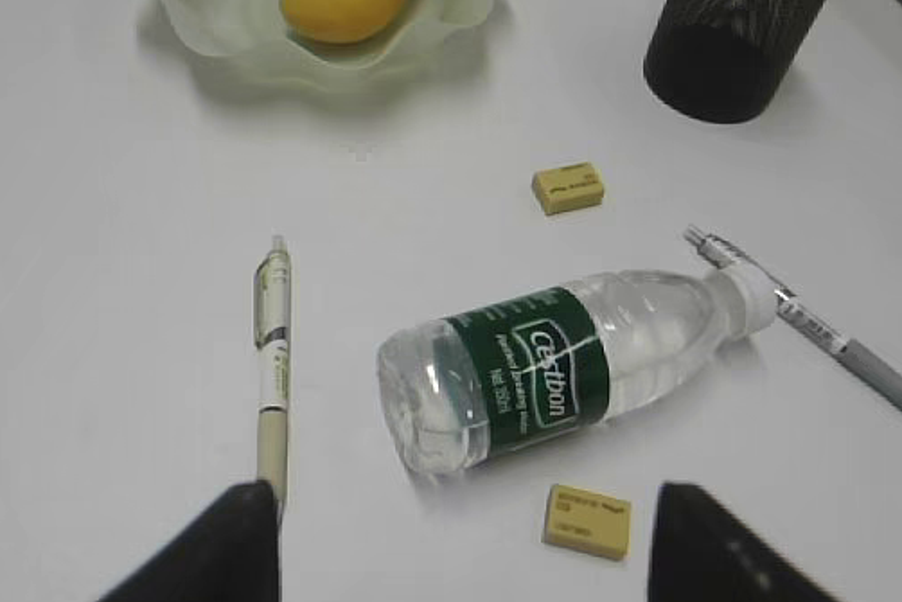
(1) If the photo is trimmed a little at a time from the bottom, which of the bottle seen at [498, 378] or the eraser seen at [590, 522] gets cut off first?
Solution: the eraser
(2) Which would you need a bigger bag to carry, the eraser or the bottle seen at [498, 378]?
Solution: the bottle
